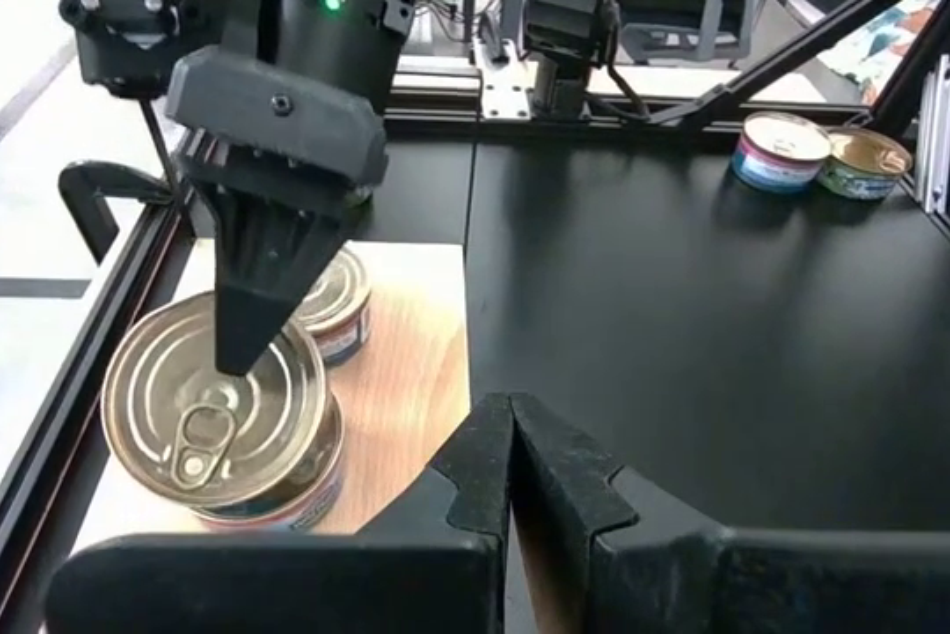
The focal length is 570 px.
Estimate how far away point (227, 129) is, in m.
0.142
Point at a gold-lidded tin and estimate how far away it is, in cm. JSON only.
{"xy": [291, 508], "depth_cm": 24.8}
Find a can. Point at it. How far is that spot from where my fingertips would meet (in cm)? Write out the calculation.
Where the fingertips would meet: at (513, 422), depth ≈ 11.0 cm
Can: at (783, 150), depth ≈ 55.0 cm
Forward = object depth - fingertip depth = 55.0 - 11.0 = 44.0 cm
Right of the fingertips ≈ 30.4 cm
Down from the fingertips ≈ -18.6 cm
Distance = √(forward² + right² + down²) = √(44.0² + 30.4² + (-18.6)²) = 56.6 cm
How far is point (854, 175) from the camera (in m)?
0.557
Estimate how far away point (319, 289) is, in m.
0.339
